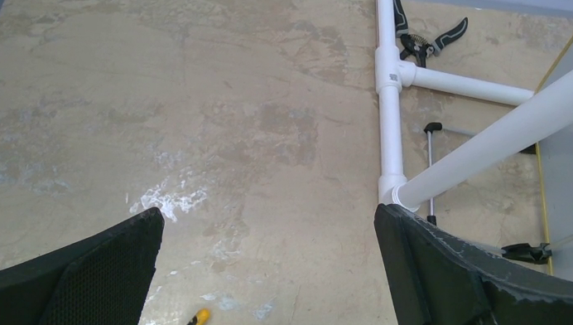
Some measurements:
point (56, 57) observed depth: 43.0 centimetres
point (296, 286) depth from viewpoint: 37.0 centimetres
estimated depth of point (429, 88): 49.7 centimetres
distance camera to point (507, 221): 43.6 centimetres
nearest pick (point (84, 151), point (451, 68)): point (84, 151)
